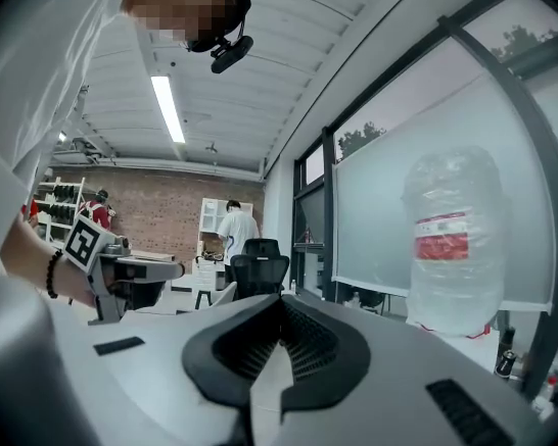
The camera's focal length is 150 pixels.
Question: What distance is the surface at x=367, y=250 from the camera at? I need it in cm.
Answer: Depth: 114.7 cm.

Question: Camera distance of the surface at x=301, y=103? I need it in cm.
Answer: Its depth is about 157.9 cm.

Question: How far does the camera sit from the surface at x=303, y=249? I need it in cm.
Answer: That's 209.4 cm.

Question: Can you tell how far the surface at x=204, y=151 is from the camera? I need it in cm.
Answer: Around 280.0 cm.

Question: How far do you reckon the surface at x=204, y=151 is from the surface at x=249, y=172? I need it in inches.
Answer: ~40.6 in

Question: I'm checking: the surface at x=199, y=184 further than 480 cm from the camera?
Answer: Nope.

